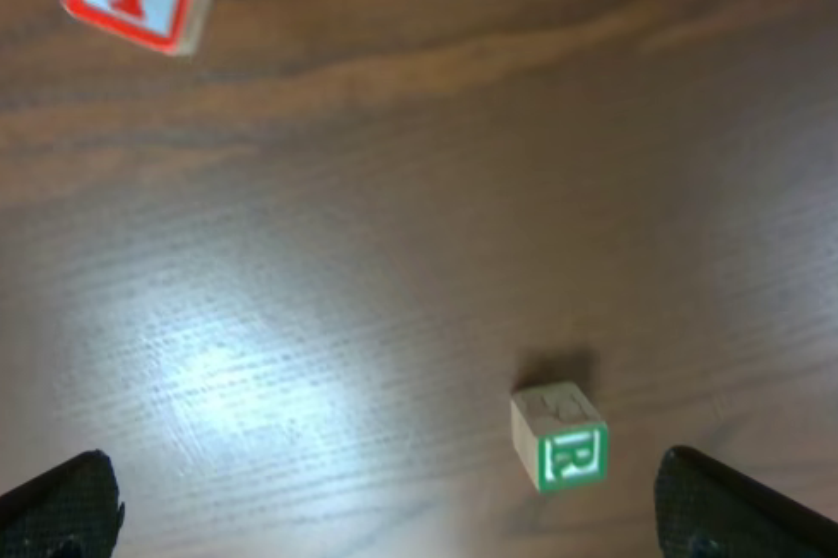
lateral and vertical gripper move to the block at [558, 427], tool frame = Right by 0.07 m, down by 0.07 m.
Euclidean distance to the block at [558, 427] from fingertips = 0.15 m.
